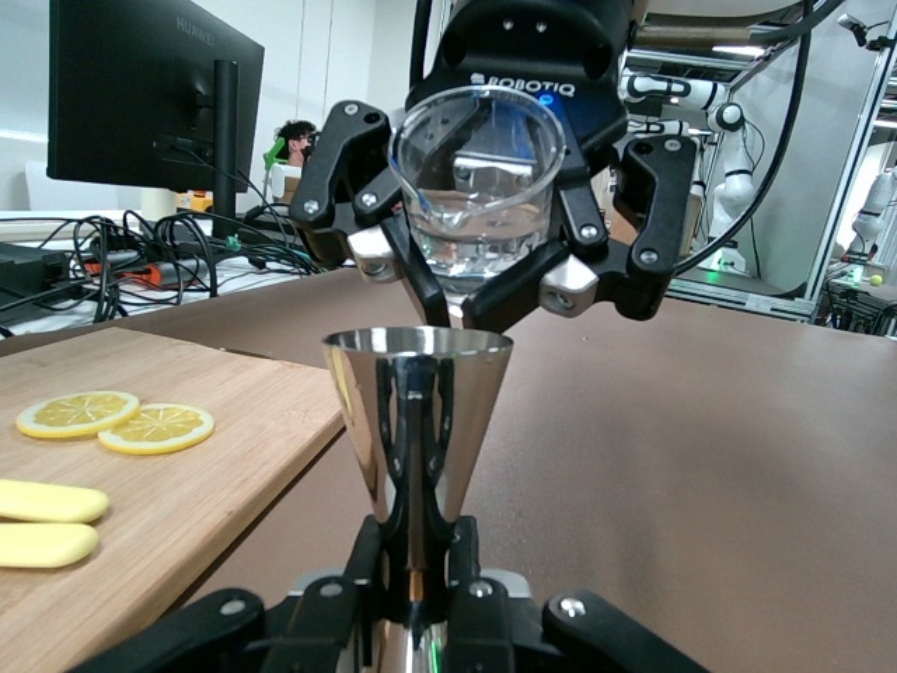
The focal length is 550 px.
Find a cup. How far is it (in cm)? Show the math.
Location: (474, 150)
Edges: (435, 95), (529, 253)
Apparent span = sqrt((529 - 435)^2 + (253 - 95)^2) = 184 px
True span ≈ 6.5 cm
Distance = focal length * true span / apparent span = 550 * 6.5 / 184 = 19.4 cm
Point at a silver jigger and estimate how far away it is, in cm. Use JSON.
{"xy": [415, 386], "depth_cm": 10.8}
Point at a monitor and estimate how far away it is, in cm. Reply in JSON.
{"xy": [154, 80], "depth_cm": 87.5}
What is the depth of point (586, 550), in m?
0.292
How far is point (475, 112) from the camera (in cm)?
19.2
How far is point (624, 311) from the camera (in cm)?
21.8
